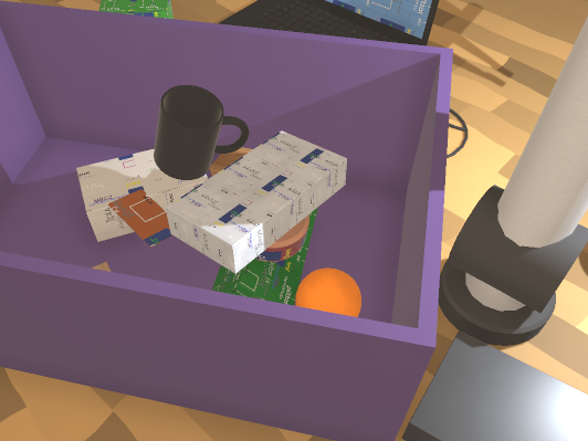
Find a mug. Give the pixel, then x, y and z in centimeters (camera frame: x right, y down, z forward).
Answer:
(187, 144), at (-11.6, -8.2, 60.9)

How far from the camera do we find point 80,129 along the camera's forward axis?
34.20 inches

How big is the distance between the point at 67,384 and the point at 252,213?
29.8 cm

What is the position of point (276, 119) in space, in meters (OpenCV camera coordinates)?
(-0.024, -0.137, 0.780)

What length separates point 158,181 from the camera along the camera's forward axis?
0.746 m

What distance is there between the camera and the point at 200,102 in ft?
2.124

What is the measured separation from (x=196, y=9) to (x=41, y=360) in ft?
2.718

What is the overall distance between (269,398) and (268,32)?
0.429 metres

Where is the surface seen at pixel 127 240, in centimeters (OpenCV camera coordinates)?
(-22.7, 2.7, 75.4)

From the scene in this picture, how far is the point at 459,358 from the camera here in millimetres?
599

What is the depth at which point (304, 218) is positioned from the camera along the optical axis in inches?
24.16

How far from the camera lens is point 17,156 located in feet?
2.715

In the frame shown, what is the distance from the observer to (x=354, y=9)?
1125 mm

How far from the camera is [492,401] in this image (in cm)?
56.7
